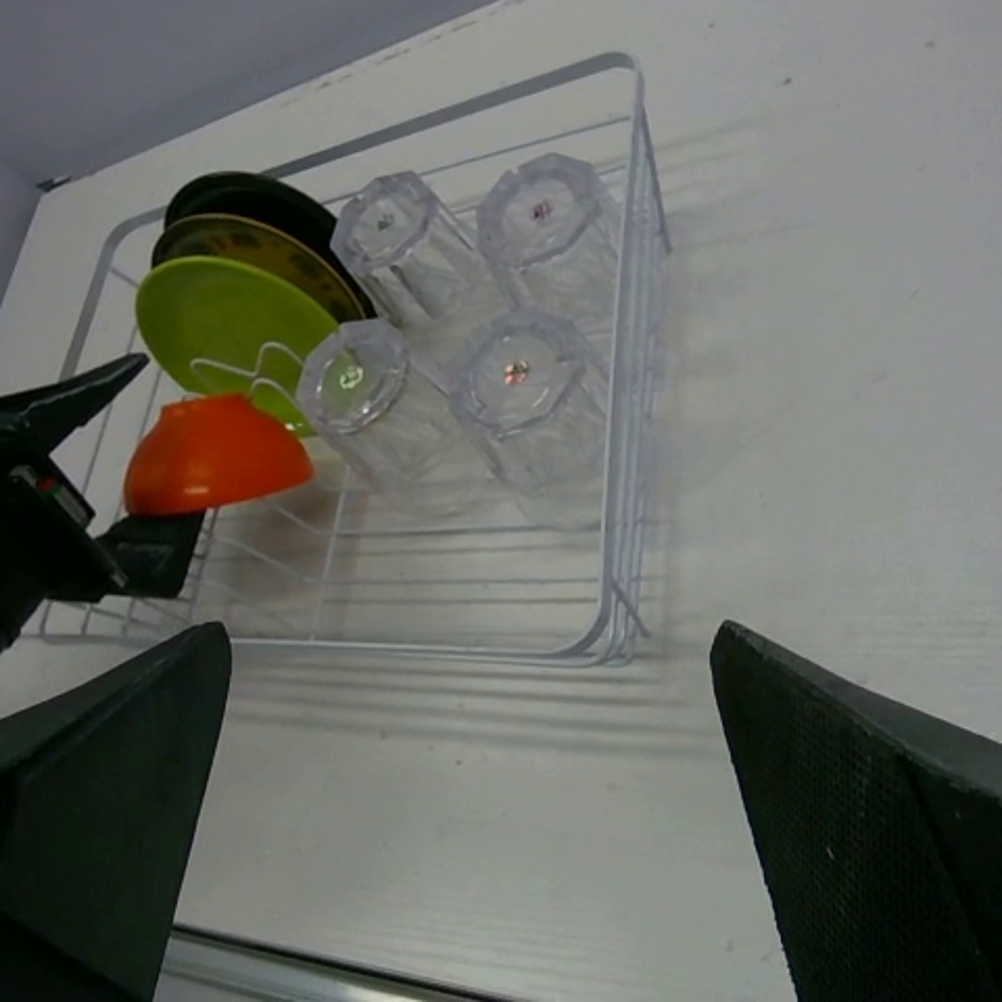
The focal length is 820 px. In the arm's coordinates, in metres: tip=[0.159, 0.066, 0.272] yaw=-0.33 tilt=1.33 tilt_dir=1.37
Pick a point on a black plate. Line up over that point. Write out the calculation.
Black plate: at (249, 203)
Going straight down, the gripper lands at: (759, 768)
Gap right in the picture ≈ -0.220 m
Gap up in the picture ≈ 0.317 m
Picture right, in the arm's axes = (cos(yaw), sin(yaw)) = (cos(-0.33), sin(-0.33)) = (0.946, -0.324)
Picture up, in the arm's axes = (-sin(yaw), cos(yaw)) = (0.324, 0.946)
Move = gap right * picture right + gap up * picture up = -0.220 * (0.946, -0.324) + 0.317 * (0.324, 0.946) = (-0.105, 0.371) m
New position = tip + move = (0.159, 0.066) + (-0.105, 0.371) = (0.054, 0.437) m
Distance to move = sqrt((-0.105)^2 + 0.371^2) = 0.386 m
Lined up to begin with (within 0.02 m)? 0.386 >= 0.02, so no
